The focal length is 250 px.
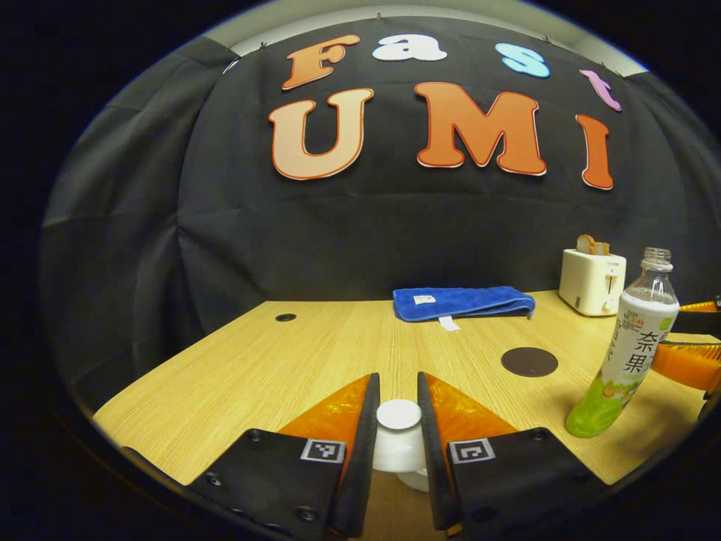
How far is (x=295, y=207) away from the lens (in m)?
0.673

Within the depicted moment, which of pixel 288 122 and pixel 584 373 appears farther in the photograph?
pixel 288 122

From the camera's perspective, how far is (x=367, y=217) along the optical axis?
64.1 centimetres

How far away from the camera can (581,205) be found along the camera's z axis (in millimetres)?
461

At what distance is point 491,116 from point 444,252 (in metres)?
0.472

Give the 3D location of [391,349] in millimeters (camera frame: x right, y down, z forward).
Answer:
(56, 170, 428)

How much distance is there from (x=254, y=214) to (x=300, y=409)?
0.631 meters

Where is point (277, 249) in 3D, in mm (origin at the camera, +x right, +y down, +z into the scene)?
(-261, -73, 719)

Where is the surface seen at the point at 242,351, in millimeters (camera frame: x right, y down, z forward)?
(-245, 180, 421)

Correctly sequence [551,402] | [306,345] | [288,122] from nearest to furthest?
1. [551,402]
2. [306,345]
3. [288,122]

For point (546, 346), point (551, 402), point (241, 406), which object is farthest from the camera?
point (546, 346)

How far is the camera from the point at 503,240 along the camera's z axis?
56.8 cm

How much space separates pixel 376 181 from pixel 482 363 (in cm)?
54.7

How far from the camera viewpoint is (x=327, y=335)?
51.1 centimetres

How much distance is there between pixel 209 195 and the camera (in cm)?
62.4

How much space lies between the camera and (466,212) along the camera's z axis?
57.0 cm

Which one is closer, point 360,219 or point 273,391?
point 273,391

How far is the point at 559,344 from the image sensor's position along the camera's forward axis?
316 mm

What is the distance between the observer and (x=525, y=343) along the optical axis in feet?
1.177

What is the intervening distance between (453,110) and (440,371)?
70.8cm

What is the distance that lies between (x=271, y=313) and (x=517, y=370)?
625 millimetres

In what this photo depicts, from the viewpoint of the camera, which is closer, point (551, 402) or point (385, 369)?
point (551, 402)

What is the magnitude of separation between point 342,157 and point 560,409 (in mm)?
767
